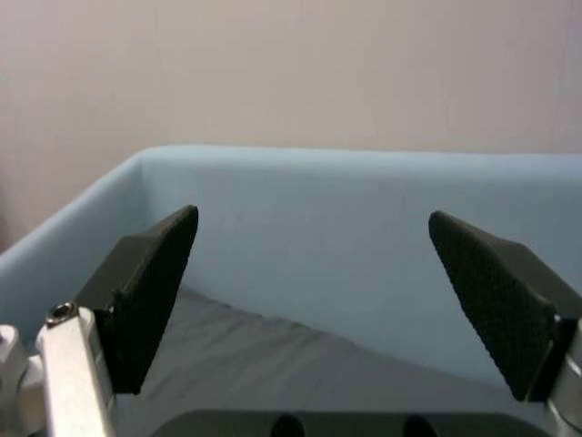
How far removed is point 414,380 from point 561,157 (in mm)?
441

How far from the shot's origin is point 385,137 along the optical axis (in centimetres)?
79.2

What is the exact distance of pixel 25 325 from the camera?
0.737m

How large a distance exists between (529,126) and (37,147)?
202.3 centimetres

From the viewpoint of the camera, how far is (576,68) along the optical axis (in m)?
0.605

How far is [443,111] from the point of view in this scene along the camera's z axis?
72.2 cm

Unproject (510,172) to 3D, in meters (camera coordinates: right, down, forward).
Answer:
(0.454, -0.073, 0.594)

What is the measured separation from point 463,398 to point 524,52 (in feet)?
1.848

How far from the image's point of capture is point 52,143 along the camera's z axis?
143.3 cm

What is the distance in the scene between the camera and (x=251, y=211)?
0.872 metres

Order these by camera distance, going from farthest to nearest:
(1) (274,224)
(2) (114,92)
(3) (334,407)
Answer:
(2) (114,92) > (1) (274,224) > (3) (334,407)

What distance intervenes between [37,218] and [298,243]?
1662 millimetres

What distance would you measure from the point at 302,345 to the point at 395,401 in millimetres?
221

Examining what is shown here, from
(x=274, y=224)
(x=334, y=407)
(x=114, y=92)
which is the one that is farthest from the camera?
(x=114, y=92)

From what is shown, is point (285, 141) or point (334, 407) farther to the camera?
point (285, 141)

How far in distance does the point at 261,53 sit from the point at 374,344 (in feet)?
2.296

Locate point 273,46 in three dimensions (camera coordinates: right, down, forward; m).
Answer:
(-0.045, -0.381, 0.859)

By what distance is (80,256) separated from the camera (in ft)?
2.832

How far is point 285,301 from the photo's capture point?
0.854 metres

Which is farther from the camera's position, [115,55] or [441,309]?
[115,55]

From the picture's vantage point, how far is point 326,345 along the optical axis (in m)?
0.684

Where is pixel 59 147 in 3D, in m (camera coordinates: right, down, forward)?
(-1.118, -0.265, 1.416)
